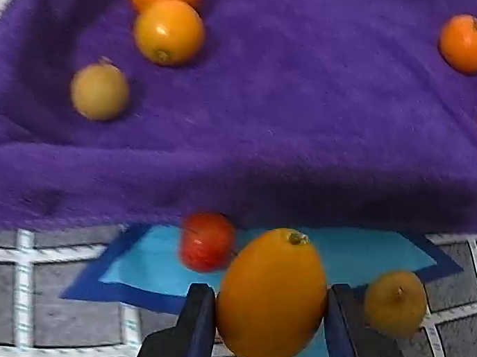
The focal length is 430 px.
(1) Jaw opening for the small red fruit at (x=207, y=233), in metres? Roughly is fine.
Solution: My estimate is 0.02m.
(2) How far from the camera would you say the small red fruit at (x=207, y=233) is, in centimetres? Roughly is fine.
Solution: 15cm or so.
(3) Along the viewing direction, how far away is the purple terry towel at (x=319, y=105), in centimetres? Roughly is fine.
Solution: 22cm.
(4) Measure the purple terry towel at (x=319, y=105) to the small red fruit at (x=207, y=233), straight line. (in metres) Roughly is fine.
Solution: My estimate is 0.10m.
